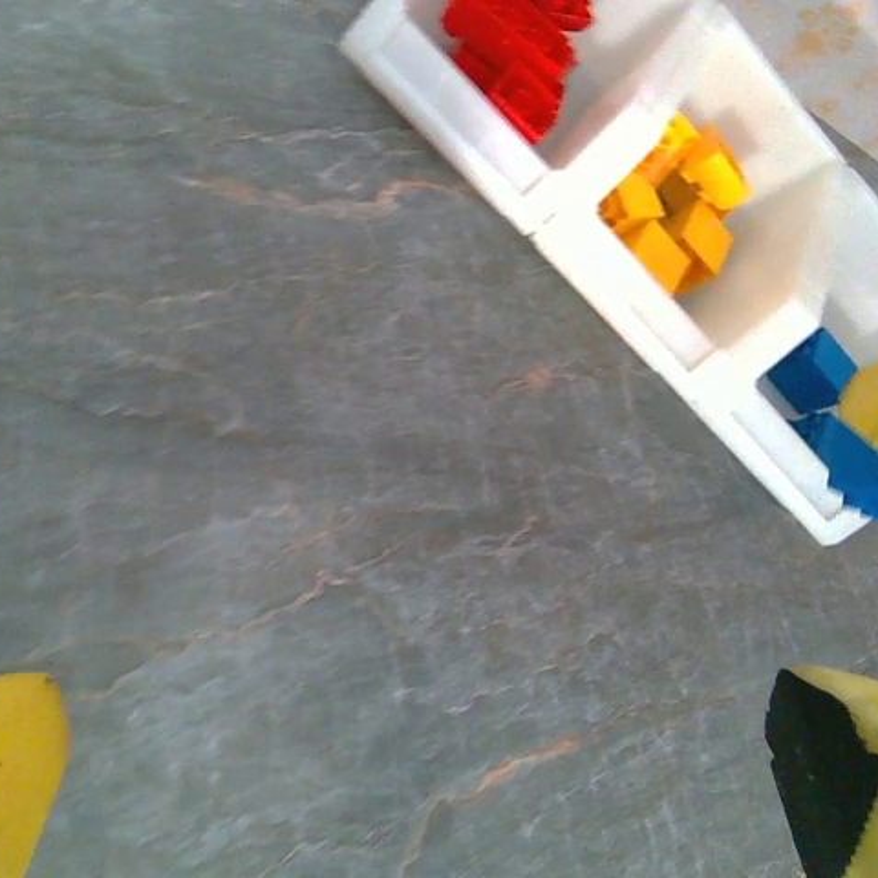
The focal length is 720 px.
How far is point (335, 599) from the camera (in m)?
0.272
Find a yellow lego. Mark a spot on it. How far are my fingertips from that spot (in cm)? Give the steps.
Where the fingertips would meet: pixel (411, 707), depth ≈ 9.4 cm
Yellow lego: pixel (650, 242), depth ≈ 37.5 cm
Forward = object depth - fingertip depth = 37.5 - 9.4 = 28.1 cm
Right of the fingertips ≈ 12.8 cm
Down from the fingertips ≈ -13.8 cm
Distance = sqrt(forward^2 + right^2 + down^2) = sqrt(28.1^2 + 12.8^2 + (-13.8)^2) = 33.8 cm
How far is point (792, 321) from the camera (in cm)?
34.5
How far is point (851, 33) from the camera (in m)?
0.568
